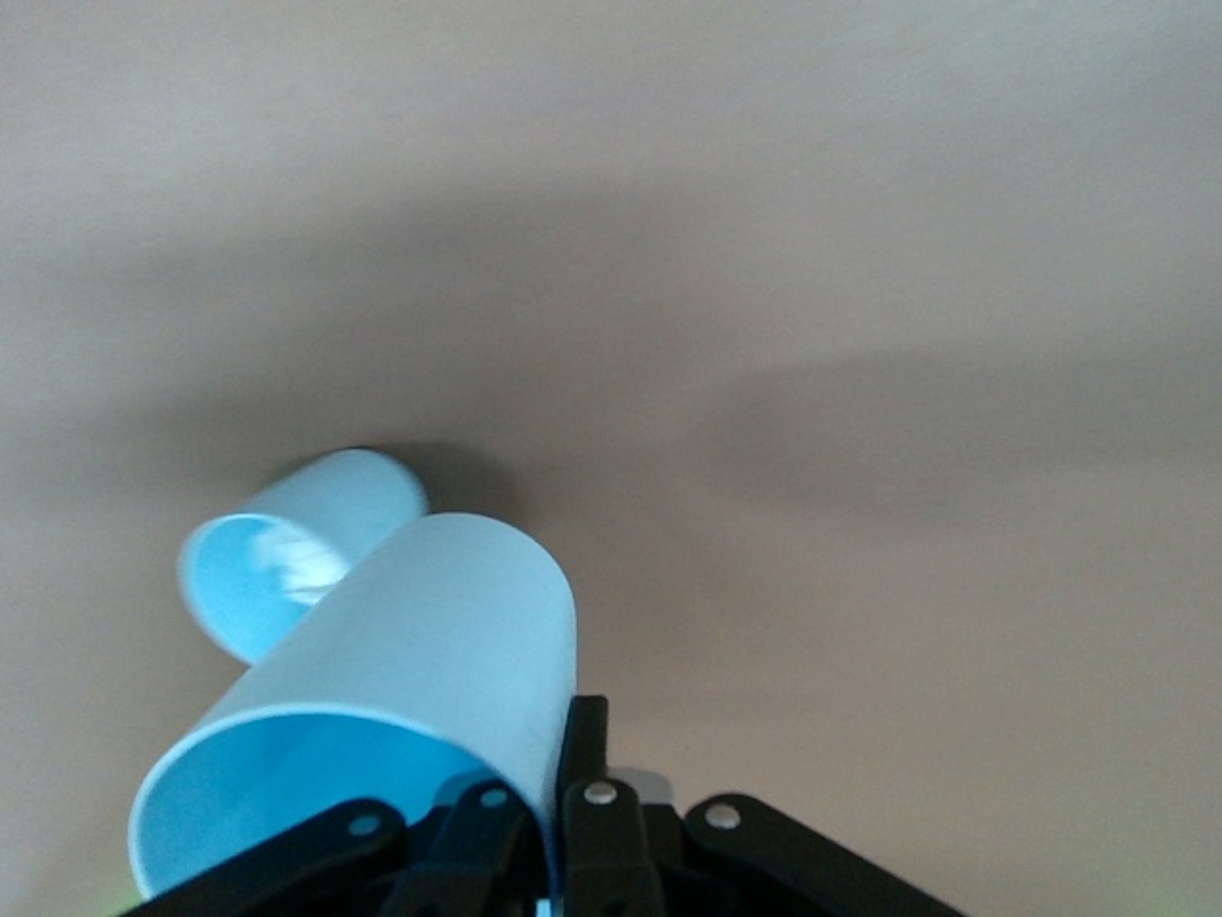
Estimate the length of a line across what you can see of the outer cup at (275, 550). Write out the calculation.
True size ≈ 9.9 cm
Edge pixels: (197, 620), (385, 455)
Apparent size = √((385 - 197)² + (620 - 455)²) = 250 px
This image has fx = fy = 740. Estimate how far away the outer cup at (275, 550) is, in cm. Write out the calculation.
Depth = focal length × true size / apparent size = 740 × 9.9 / 250 = 29.3 cm
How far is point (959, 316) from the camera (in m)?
0.276
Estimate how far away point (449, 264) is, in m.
0.297
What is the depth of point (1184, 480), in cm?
28.9
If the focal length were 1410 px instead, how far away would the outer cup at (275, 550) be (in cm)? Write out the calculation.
Depth = focal length × true size / apparent size = 1410 × 9.9 / 250 = 55.8 cm
